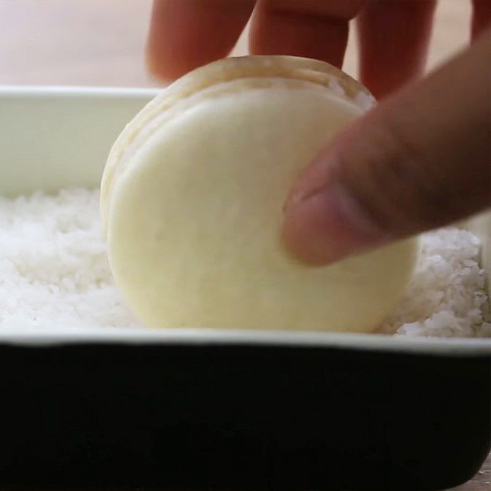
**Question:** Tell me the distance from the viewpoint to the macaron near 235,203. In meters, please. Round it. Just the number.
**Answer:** 0.19

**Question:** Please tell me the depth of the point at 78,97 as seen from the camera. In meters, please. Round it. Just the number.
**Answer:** 0.25

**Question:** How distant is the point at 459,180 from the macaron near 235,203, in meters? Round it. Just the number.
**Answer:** 0.04

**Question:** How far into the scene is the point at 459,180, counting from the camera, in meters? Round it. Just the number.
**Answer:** 0.16

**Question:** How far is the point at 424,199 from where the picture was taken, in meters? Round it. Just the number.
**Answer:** 0.17

